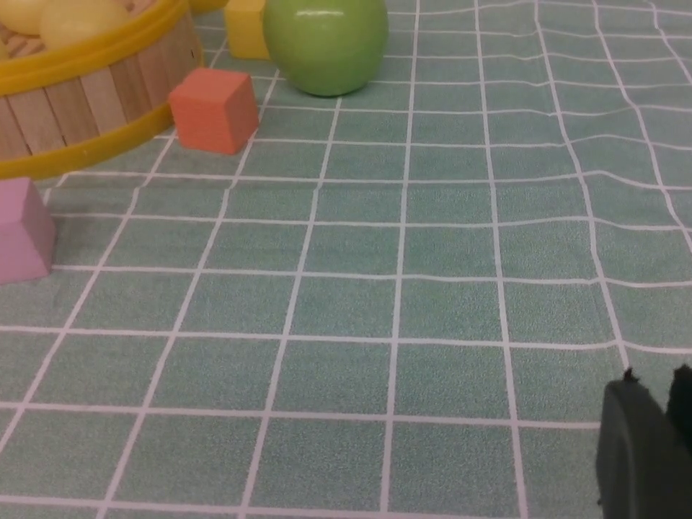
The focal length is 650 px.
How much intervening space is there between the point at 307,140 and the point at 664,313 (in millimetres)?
225

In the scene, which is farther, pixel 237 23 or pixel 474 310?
pixel 237 23

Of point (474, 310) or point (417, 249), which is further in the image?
point (417, 249)

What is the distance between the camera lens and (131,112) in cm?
39.8

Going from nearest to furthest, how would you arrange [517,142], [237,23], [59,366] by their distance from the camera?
[59,366] → [517,142] → [237,23]

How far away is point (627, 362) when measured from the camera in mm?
232

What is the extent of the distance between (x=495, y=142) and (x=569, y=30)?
162 millimetres

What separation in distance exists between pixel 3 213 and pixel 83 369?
0.088 meters

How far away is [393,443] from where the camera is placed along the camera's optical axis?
0.221 m

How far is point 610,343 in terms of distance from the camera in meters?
0.240

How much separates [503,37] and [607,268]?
26.0 cm

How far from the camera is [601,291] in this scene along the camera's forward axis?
0.261 metres

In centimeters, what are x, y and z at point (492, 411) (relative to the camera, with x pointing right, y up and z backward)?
(5.1, -5.3, -22.4)

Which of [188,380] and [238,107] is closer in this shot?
[188,380]

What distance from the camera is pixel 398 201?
0.331 m

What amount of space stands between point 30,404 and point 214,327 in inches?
2.87

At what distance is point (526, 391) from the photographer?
229mm

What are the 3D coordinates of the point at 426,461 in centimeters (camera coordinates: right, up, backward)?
(2.7, -6.7, -21.4)

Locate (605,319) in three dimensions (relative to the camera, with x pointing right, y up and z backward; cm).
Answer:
(10.2, -2.4, -24.9)

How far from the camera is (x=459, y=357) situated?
0.246 meters

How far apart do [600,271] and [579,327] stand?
36mm

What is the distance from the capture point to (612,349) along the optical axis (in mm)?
238

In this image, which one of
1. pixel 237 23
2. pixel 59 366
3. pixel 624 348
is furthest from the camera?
pixel 237 23
